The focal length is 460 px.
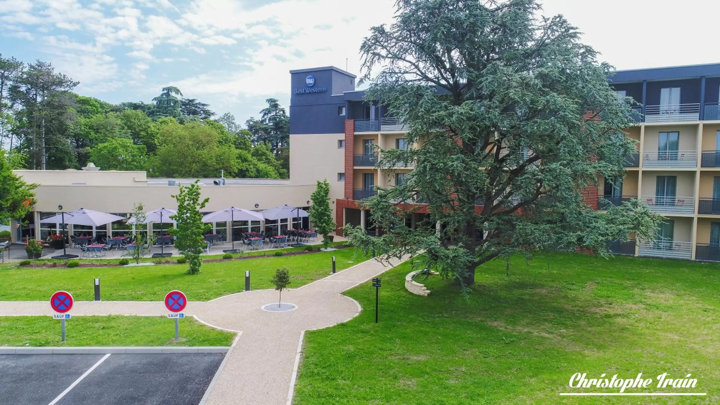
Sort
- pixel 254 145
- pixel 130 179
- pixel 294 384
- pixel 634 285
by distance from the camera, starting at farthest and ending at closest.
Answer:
pixel 254 145 → pixel 130 179 → pixel 634 285 → pixel 294 384

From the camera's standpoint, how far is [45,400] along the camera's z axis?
8828 millimetres

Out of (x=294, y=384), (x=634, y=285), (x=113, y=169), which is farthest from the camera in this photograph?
(x=113, y=169)

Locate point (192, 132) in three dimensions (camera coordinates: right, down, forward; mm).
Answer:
(-16929, -7055, 45969)

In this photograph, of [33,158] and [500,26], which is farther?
[33,158]

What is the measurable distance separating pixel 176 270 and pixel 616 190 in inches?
950

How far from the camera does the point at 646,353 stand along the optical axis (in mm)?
11062

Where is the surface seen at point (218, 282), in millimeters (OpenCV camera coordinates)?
(-5679, 3228, 18328)

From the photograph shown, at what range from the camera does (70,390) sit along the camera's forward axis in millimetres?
9219

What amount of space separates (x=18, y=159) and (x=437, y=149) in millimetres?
32676

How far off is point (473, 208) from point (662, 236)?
1600cm

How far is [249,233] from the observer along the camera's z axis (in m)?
30.2

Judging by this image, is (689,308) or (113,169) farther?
(113,169)

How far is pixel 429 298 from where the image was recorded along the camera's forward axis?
16141 millimetres

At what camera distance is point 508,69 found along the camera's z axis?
1353 centimetres

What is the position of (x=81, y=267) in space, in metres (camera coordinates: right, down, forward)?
(-13.11, 3.07, 21.45)

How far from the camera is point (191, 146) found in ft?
148

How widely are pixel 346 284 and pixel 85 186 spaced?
19578 millimetres

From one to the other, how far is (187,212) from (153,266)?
358cm

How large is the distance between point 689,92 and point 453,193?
702 inches

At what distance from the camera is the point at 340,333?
12336 mm

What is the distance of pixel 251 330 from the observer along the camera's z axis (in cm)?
1252

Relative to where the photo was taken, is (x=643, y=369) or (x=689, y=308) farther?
(x=689, y=308)
